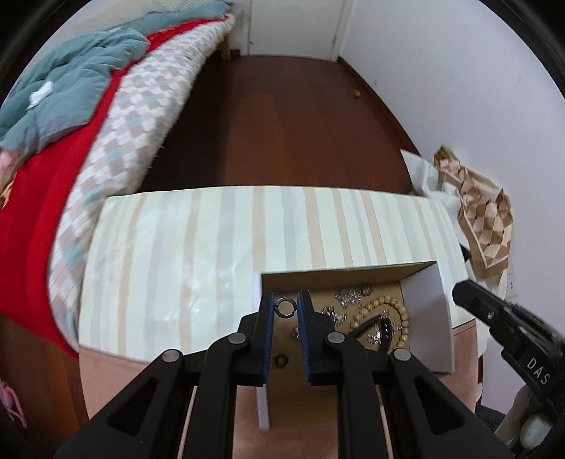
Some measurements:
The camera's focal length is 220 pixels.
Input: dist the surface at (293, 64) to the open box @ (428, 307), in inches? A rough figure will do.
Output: around 79 in
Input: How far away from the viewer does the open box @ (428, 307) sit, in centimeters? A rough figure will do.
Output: around 18 cm
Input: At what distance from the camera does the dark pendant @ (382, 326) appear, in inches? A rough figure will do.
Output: around 8 in
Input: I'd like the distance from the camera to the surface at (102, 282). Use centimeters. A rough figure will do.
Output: around 19 cm
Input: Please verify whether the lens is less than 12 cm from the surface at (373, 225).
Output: no
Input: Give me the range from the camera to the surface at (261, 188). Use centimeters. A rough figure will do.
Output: around 27 cm
